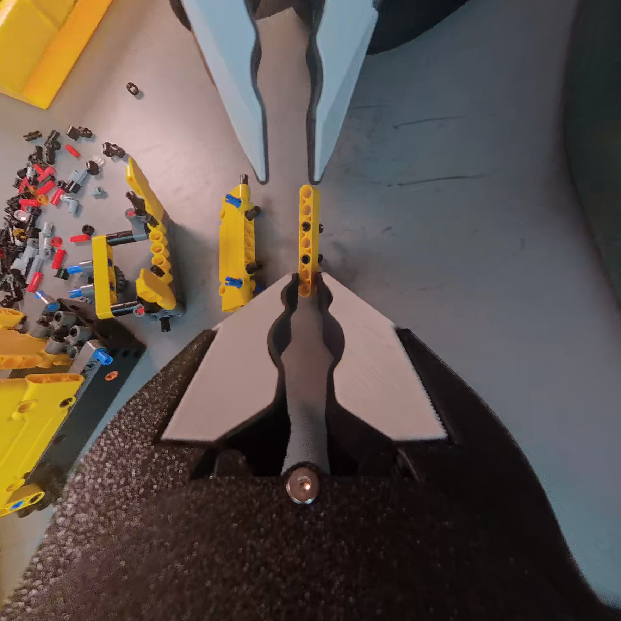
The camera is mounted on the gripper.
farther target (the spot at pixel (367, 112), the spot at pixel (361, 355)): The spot at pixel (367, 112).
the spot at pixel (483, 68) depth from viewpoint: 15cm.
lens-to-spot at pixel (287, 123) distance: 18cm.
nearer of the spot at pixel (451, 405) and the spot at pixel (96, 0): The spot at pixel (451, 405).
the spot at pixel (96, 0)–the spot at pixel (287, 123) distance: 24cm.
